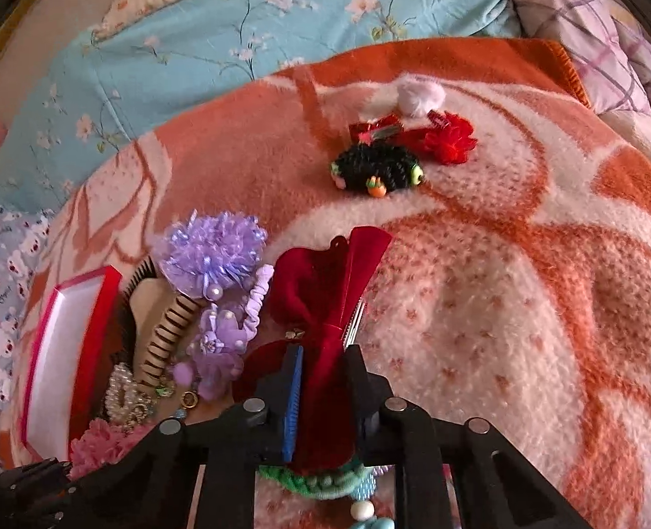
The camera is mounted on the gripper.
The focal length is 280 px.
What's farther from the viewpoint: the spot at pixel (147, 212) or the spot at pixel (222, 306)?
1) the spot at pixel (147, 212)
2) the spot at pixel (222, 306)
1

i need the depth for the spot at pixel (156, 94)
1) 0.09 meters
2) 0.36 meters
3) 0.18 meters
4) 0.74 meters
2

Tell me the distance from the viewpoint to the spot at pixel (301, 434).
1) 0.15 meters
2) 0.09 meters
2

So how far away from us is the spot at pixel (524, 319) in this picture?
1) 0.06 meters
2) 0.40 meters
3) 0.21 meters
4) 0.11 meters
4

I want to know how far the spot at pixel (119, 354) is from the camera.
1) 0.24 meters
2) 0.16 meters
1

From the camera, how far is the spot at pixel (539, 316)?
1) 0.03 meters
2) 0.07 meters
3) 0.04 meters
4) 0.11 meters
4

